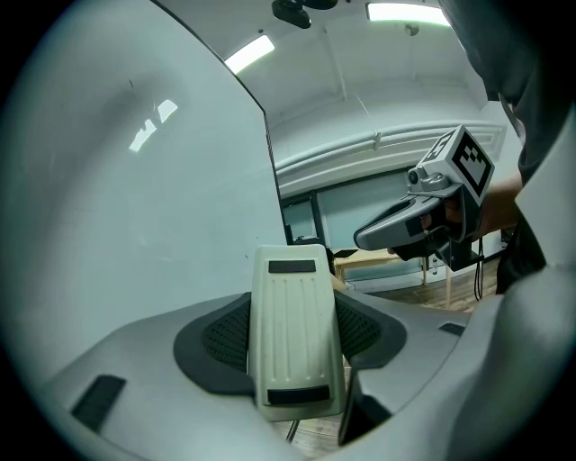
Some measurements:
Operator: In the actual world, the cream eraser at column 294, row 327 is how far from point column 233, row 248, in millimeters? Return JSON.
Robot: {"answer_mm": 219}
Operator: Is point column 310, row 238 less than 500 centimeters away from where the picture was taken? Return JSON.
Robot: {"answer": true}
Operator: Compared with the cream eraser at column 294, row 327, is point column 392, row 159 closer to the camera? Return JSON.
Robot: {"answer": false}
